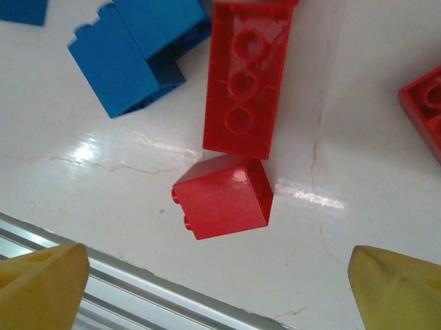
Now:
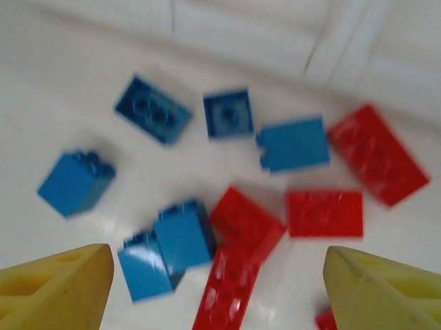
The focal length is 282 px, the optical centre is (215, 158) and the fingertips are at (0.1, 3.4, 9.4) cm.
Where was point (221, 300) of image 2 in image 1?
[237, 88]
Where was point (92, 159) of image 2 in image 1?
out of view
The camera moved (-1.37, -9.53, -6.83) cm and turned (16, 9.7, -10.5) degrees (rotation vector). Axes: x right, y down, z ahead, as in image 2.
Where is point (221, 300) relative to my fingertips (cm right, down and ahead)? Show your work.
Same point in image 1: (237, 88)
Lens distortion: small
With the camera's turn undone = (237, 88) rotated by (-16, -9.7, 10.5) degrees = (194, 169)
Parallax in y = 169 - 300 = -131 px
Pixels from centre = 169 - 158 = 11 px
Depth = (focal length * move down - pixels from centre * move ahead) / parallax = (282 * (-9.53) - 11 * (-6.83)) / (-131) = (-2687.46 - (-75.13)) / (-131) = -2612.33 / (-131) = 19.9 cm
Right of the camera = (x - centre x) * depth / focal length = (221 - 215) * 19.9 / 282 = 0.4 cm
Down from the camera = (y - centre y) * depth / focal length = (300 - 158) * 19.9 / 282 = 10.0 cm
Offset = (right, down, depth) - fingertips = (0.4, 10.0, 19.9) - (0.1, 3.4, 9.4) = (0.3, 6.6, 10.5) cm
Between the fingers? no
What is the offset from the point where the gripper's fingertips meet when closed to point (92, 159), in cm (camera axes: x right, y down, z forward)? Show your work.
Same point in image 1: out of view, so can't triangulate
Estimated depth ~ 21.3 cm
Right of the camera = (x - centre x) * depth / focal length = (92 - 215) * 21.3 / 282 = -9.3 cm
Down from the camera = (y - centre y) * depth / focal length = (159 - 158) * 21.3 / 282 = 0.1 cm
Offset = (right, down, depth) - fingertips = (-9.3, 0.1, 21.3) - (0.1, 3.4, 9.4) = (-9.4, -3.3, 11.9) cm
Between the fingers? no
